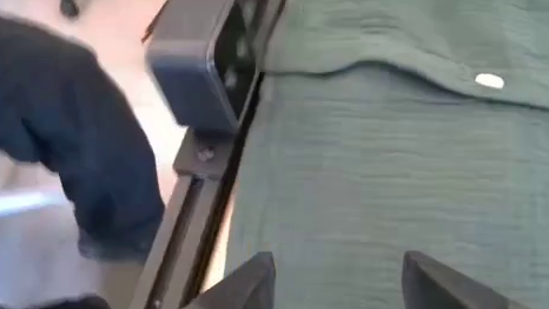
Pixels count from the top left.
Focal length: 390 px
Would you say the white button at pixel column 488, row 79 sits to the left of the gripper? nope
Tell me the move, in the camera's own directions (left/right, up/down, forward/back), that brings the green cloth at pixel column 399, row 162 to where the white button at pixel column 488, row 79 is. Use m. 0.052 metres right, 0.046 metres up and 0.020 metres forward
